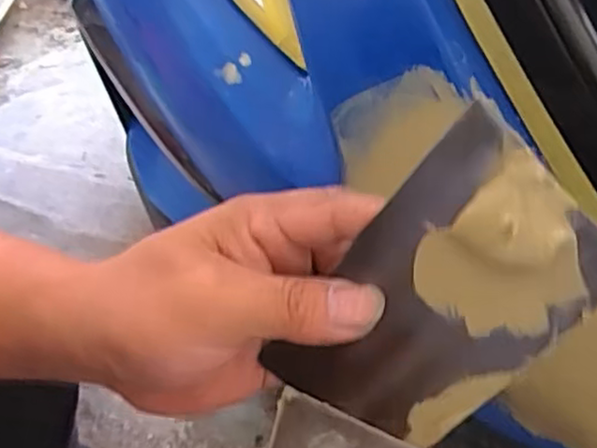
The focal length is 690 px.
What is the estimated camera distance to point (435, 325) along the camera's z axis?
0.801 feet

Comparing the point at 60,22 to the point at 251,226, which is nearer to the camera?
the point at 251,226

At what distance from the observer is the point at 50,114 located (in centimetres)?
127.1

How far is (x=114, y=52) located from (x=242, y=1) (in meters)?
0.182

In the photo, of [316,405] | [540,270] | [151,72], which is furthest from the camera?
[151,72]

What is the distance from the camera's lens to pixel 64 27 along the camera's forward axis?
176.2 centimetres

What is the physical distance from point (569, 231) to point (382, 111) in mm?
159

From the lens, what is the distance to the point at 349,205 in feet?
0.784

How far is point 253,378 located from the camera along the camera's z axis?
0.278m

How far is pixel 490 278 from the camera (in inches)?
8.83

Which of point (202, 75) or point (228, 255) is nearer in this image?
point (228, 255)

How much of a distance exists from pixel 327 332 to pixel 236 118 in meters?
0.230

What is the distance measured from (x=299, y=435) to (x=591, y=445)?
185 millimetres

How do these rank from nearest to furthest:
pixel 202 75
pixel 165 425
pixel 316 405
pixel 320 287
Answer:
pixel 320 287 < pixel 316 405 < pixel 202 75 < pixel 165 425

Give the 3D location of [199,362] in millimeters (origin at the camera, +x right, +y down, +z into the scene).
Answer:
(-32, 45, 232)

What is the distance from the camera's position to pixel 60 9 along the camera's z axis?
1829 mm

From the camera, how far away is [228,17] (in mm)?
437

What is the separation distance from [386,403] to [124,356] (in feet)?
0.328

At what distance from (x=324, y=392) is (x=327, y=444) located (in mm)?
20

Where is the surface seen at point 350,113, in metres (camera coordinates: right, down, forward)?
(0.028, -0.059, 0.363)

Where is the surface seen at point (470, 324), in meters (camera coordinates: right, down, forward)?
(0.060, 0.035, 0.238)

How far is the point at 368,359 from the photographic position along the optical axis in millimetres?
265

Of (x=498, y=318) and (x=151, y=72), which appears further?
(x=151, y=72)
